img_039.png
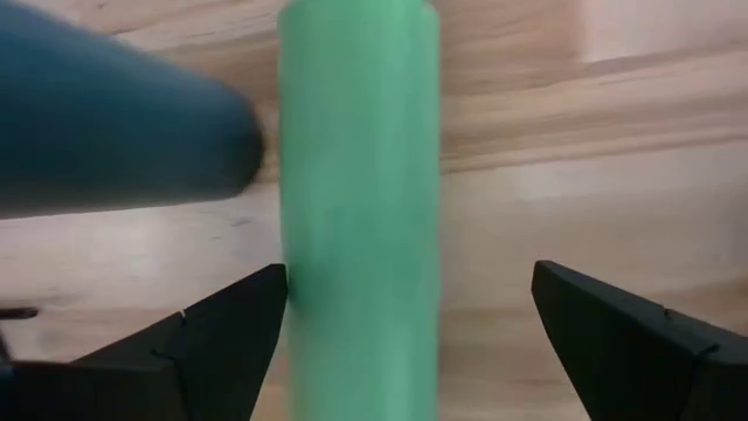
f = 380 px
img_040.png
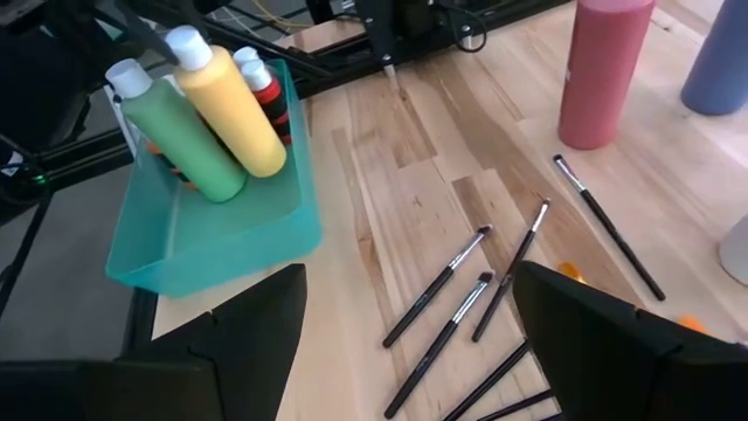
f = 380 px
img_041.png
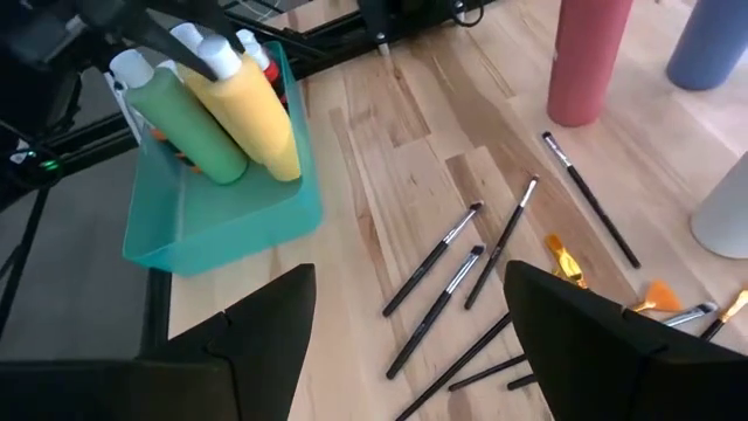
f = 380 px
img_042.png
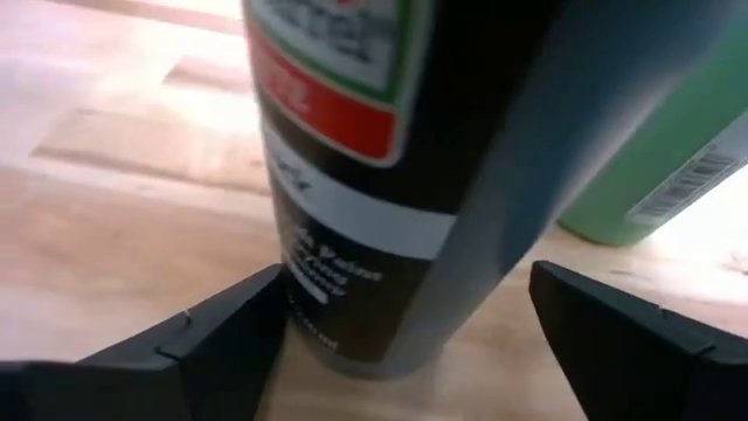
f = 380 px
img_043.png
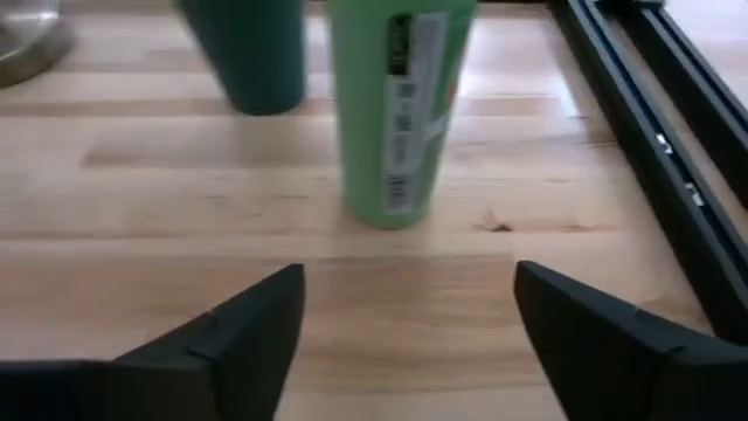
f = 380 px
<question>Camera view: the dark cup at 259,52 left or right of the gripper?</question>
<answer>Left.</answer>
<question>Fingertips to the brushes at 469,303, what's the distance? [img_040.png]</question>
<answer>Approx. 201 mm.</answer>
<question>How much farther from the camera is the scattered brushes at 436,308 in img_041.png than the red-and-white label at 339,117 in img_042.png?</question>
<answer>267 mm.</answer>
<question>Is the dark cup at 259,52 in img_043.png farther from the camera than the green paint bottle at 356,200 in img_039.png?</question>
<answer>Yep.</answer>
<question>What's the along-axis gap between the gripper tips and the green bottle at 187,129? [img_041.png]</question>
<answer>Approx. 289 mm.</answer>
